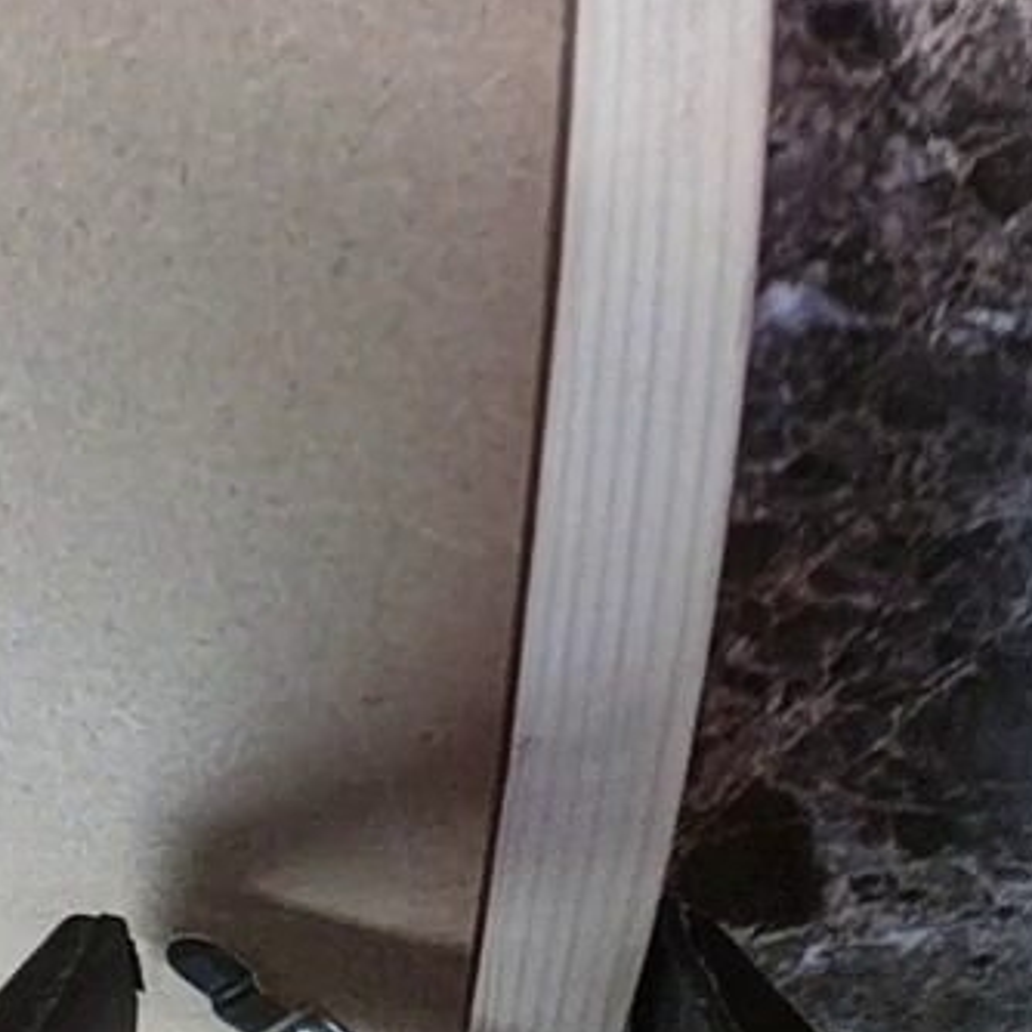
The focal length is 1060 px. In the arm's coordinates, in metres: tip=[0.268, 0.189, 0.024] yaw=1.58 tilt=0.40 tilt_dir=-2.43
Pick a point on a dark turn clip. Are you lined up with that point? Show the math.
Dark turn clip: pixel (261, 1008)
Where the gripper would land: (409, 915)
Error right in the image: about -0.017 m
Error up in the image: about -0.017 m
Image right, in the arm's axes = (cos(yaw), sin(yaw)) = (cos(1.58), sin(1.58)) = (-0.009, 1.000)
Image up, in the arm's axes = (-sin(yaw), cos(yaw)) = (-1.000, -0.009)
Move = error right * image right + error up * image up = -0.017 * (-0.009, 1.000) + (-0.017) * (-1.000, -0.009) = (0.017, -0.017) m
Target = tip + move = (0.268, 0.189) + (0.017, -0.017) = (0.285, 0.172) m
Distance to move = sqrt(0.017^2 + (-0.017)^2) = 0.024 m
Lined up (within 0.02 m)? 0.024 >= 0.02, so no
